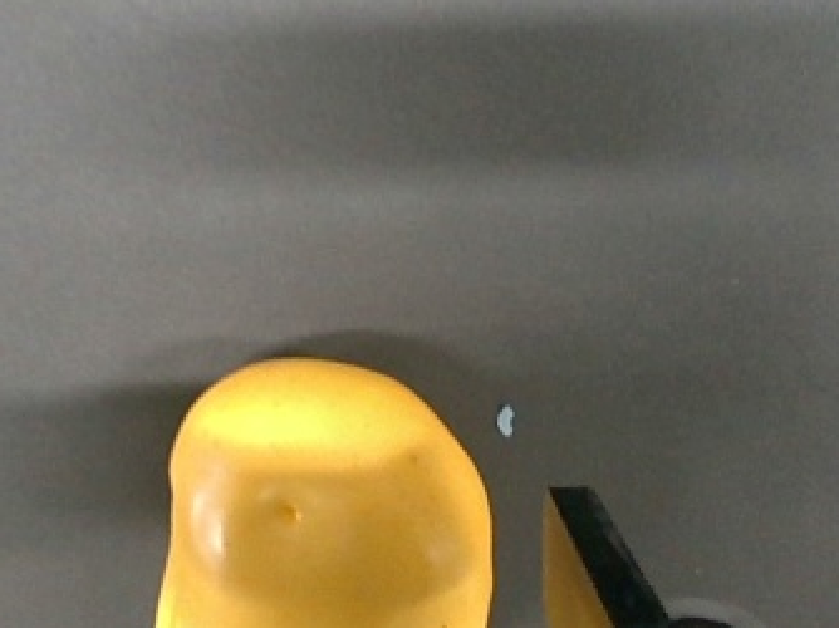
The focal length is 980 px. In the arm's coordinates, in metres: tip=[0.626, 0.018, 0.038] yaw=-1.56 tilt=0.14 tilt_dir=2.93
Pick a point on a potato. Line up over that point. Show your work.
Potato: at (322, 566)
Going straight down, the gripper lands at: (263, 554)
Error right in the picture ≈ 0.010 m
Error up in the picture ≈ -0.001 m
Picture right, in the arm's axes = (cos(yaw), sin(yaw)) = (cos(-1.56), sin(-1.56)) = (0.011, -1.000)
Picture up, in the arm's axes = (-sin(yaw), cos(yaw)) = (1.000, 0.011)
Move = error right × picture right + error up × picture up = 0.010 × (0.011, -1.000) + (-0.001) × (1.000, 0.011) = (-0.001, -0.010) m
New position = tip + move = (0.626, 0.018) + (-0.001, -0.010) = (0.625, 0.008) m
Length of the move = √((-0.001)² + (-0.010)²) = 0.010 m
Lined up already (within 0.02 m)? 0.010 < 0.02, so yes
